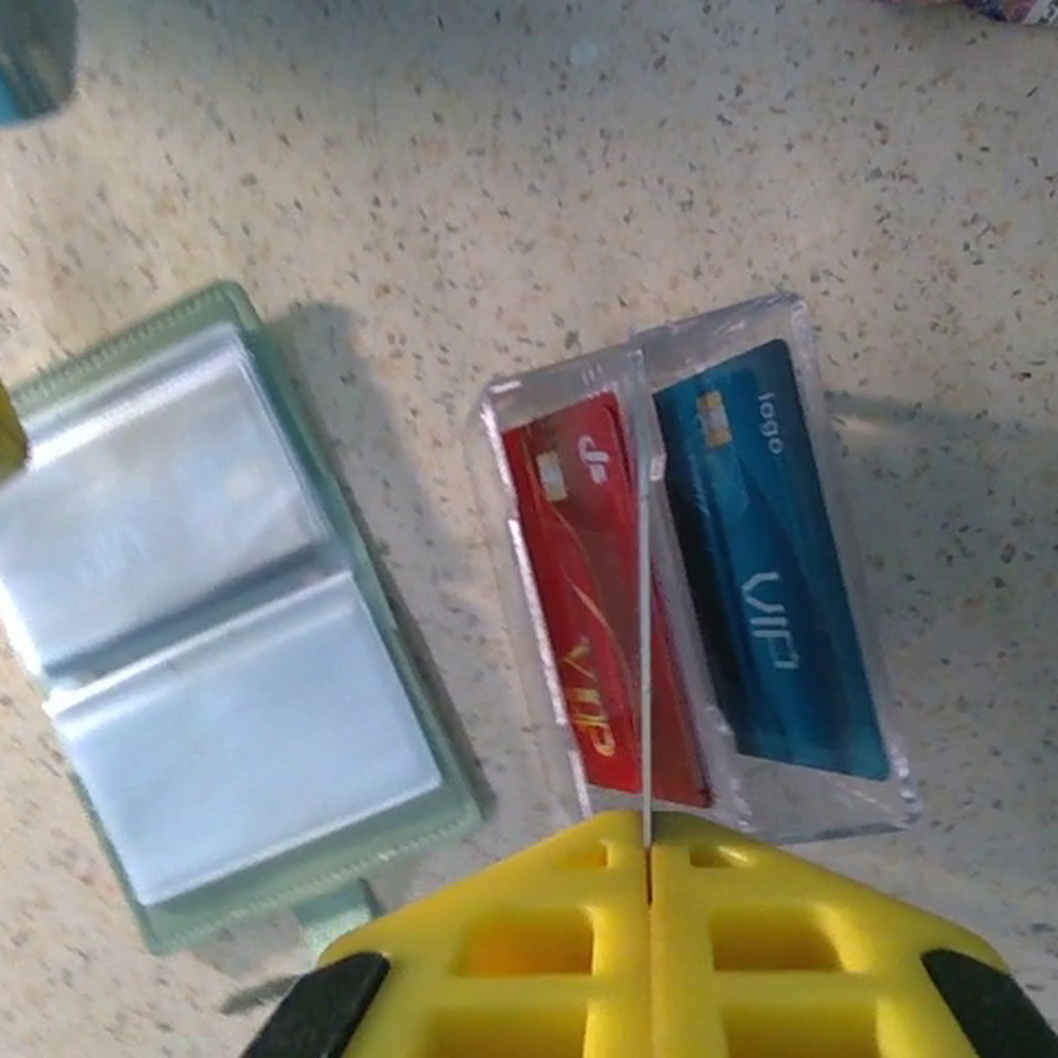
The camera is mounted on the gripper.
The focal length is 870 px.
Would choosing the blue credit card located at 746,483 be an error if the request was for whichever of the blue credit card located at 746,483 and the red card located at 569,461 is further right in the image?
No.
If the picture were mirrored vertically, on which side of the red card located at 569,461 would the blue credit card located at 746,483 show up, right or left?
Right.
